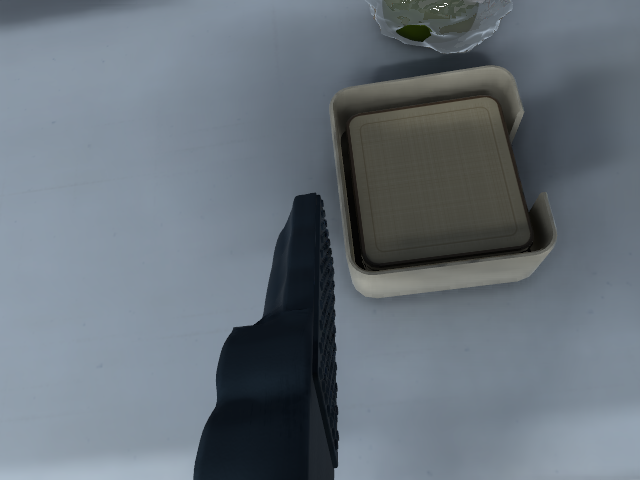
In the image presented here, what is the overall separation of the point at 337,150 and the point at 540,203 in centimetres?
9.8

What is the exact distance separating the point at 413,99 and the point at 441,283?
0.101 meters

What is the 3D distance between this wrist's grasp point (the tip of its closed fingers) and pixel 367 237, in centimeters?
5.4

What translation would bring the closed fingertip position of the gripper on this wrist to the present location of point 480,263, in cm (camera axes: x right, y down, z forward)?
(6.7, 1.3, 3.1)

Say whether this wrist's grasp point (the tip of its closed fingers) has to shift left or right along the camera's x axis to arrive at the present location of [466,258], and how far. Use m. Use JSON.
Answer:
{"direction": "right", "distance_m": 0.064}

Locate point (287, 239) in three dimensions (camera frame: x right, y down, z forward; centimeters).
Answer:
(-1.1, 0.0, 17.9)

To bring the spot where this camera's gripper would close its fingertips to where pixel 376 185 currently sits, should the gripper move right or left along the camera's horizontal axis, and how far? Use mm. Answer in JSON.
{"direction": "right", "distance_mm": 24}

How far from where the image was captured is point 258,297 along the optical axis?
0.922ft

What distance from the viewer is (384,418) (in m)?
0.252

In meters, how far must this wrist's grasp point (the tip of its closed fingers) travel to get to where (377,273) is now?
0.045

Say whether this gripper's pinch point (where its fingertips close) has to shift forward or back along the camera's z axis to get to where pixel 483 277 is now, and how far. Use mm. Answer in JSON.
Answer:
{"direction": "forward", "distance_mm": 51}

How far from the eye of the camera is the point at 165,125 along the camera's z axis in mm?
328

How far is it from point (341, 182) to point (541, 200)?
0.092m

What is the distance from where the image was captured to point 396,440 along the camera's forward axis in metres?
0.248

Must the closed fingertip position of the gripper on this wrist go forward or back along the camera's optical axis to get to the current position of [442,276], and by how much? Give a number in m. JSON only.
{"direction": "forward", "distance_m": 0.043}

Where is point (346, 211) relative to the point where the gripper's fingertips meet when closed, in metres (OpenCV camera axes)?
(0.009, -0.011, 0.048)

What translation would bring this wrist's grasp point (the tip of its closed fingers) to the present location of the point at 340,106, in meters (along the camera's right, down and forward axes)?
(0.007, -0.068, 0.079)

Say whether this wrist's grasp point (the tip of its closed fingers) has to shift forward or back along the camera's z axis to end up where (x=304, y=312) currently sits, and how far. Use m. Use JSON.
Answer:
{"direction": "back", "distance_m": 0.069}

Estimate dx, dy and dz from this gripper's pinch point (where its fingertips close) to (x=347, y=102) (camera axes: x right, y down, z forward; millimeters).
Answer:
(11, -70, 80)

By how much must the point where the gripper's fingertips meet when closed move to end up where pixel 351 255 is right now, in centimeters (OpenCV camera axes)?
(1.1, 1.0, 4.0)
